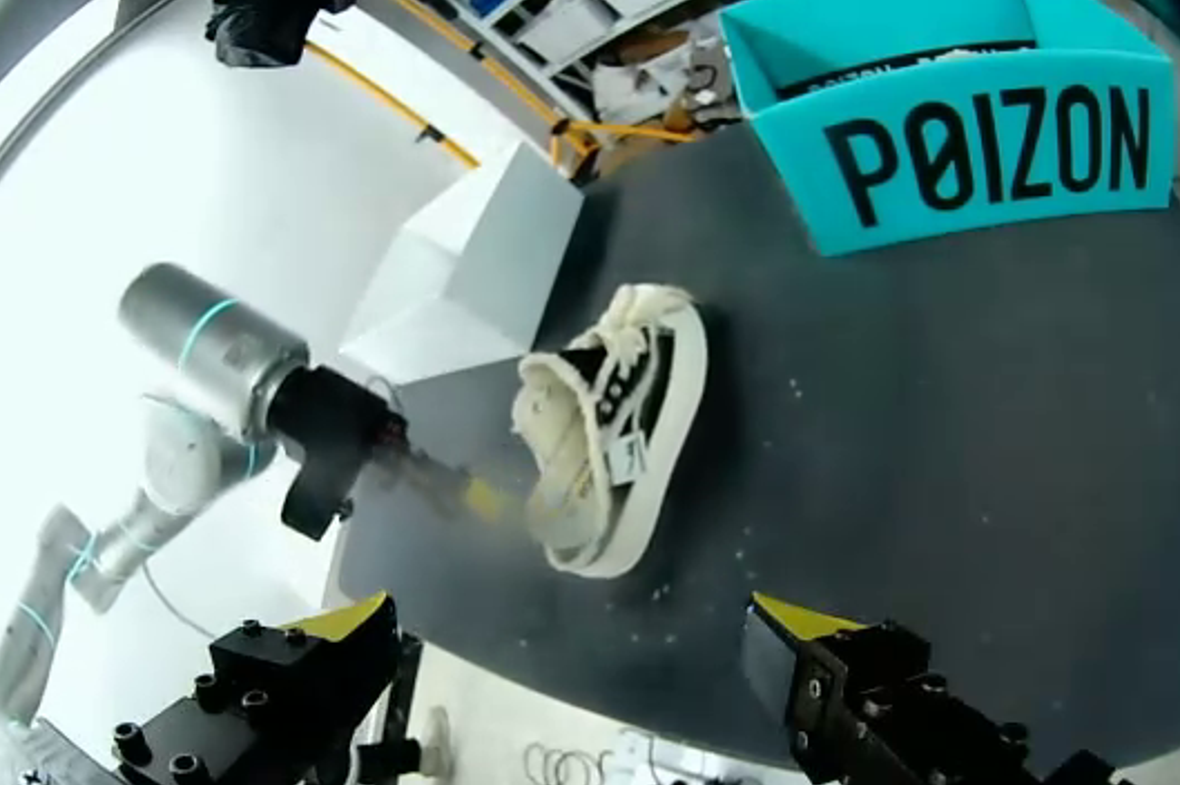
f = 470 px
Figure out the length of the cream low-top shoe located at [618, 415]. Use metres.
0.239 metres
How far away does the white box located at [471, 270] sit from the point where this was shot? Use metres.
0.521 metres
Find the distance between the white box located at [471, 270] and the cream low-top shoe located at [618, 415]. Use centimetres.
29.6 centimetres
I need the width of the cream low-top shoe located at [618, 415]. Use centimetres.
14.2 centimetres
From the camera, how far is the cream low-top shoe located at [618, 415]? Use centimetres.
34.3 centimetres
